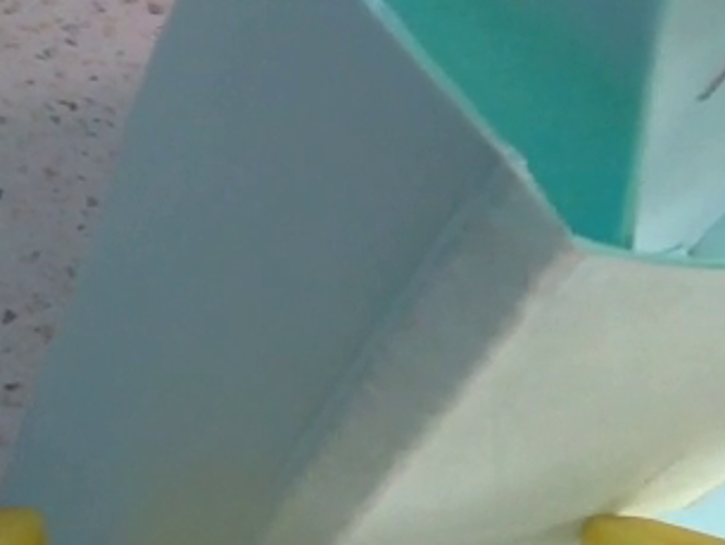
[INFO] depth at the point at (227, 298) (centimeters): 7.8
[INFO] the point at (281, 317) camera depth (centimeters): 7.2
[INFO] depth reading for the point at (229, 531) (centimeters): 8.0
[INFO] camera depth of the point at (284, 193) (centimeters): 7.1
